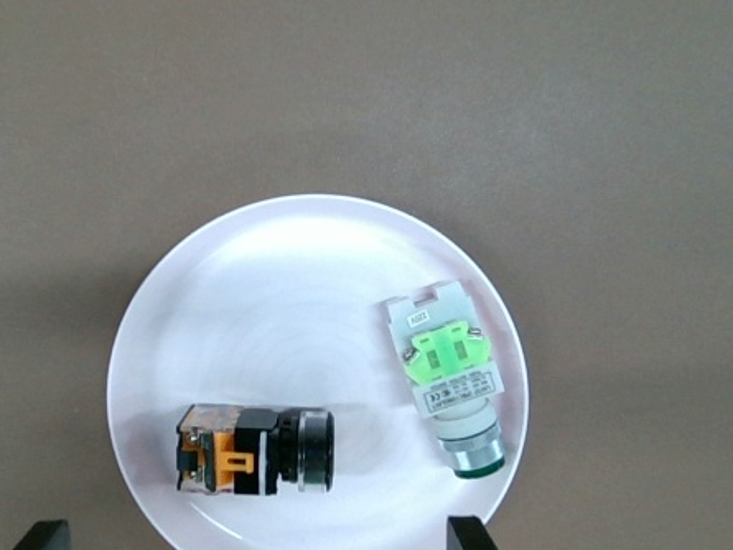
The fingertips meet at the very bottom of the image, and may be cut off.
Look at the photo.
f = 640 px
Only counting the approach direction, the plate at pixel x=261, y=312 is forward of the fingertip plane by 13.2cm.
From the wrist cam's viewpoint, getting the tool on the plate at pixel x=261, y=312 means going up.
